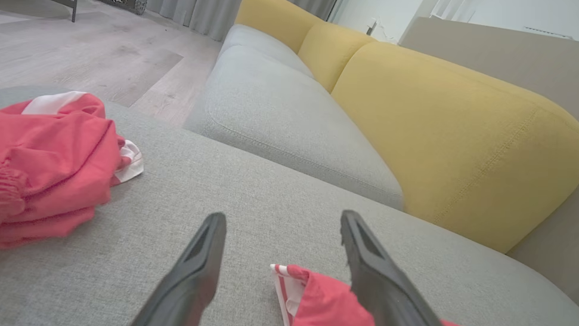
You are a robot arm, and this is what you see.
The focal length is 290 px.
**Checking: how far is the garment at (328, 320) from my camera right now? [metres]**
I'd say 0.187m.

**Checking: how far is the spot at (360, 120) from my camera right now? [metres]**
I'd say 1.220m.

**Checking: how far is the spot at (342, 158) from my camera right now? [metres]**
I'd say 0.694m.

